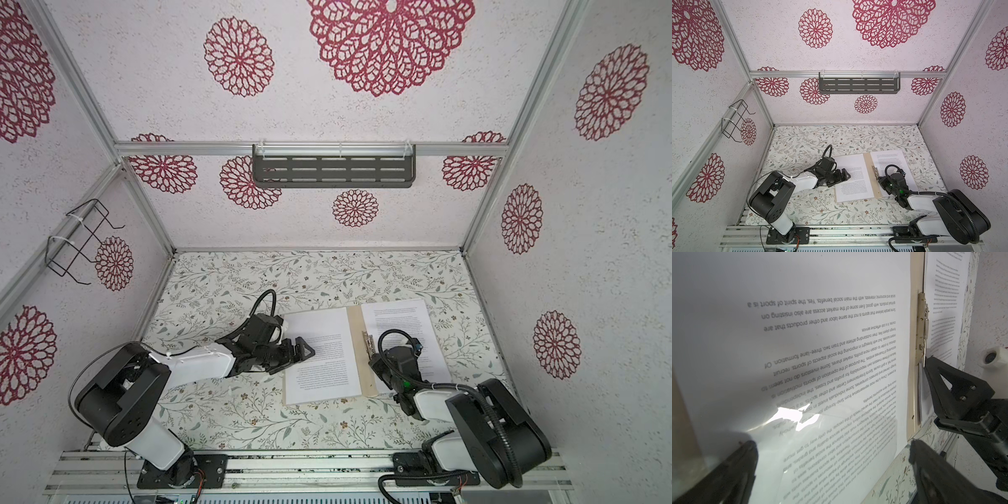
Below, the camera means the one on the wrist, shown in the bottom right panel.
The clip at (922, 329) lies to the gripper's right.
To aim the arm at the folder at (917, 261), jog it 10.1 centimeters to the right and 9.5 centimeters up.
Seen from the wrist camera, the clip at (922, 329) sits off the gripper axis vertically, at 1.7 centimeters up.
